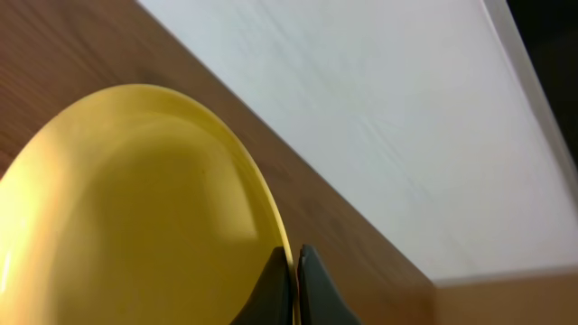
Q: How far forward is the pale yellow plate at (135, 208), measured from the fingertips along where the gripper points? Report lengths in inches. Number only.
A: 1.6
Q: Is the pale yellow plate at (135, 208) to the gripper's left or to its right?
A: left
